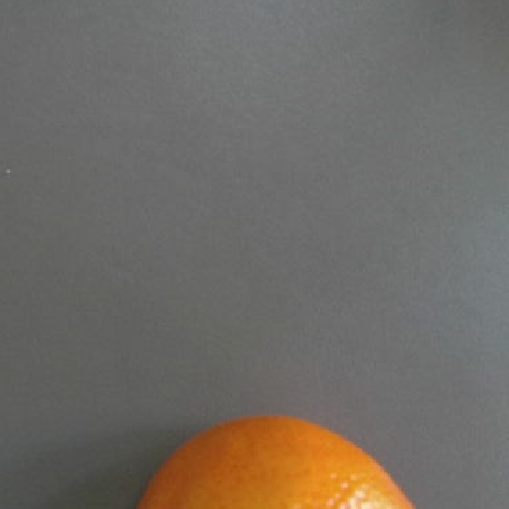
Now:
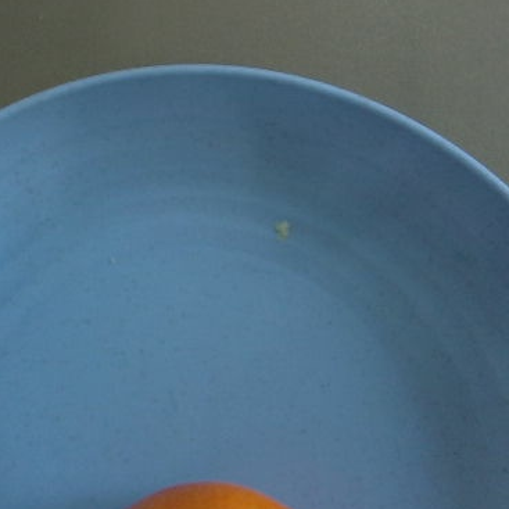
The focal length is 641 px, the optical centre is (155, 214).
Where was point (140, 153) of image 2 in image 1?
out of view
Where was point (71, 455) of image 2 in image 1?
out of view
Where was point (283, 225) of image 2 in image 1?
out of view
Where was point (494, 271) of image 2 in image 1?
out of view
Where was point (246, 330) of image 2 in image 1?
out of view
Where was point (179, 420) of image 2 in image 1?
out of view
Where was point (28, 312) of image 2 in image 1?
out of view
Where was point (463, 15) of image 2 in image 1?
out of view
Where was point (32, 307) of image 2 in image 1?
out of view
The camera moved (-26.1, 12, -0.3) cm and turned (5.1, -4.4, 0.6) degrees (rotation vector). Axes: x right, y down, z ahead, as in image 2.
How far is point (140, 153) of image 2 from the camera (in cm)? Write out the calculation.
In image 1: out of view, so can't triangulate
Depth by eye ≈ 18.9 cm
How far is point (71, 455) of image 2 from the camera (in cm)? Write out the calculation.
In image 1: out of view, so can't triangulate
Depth by eye ≈ 18.4 cm
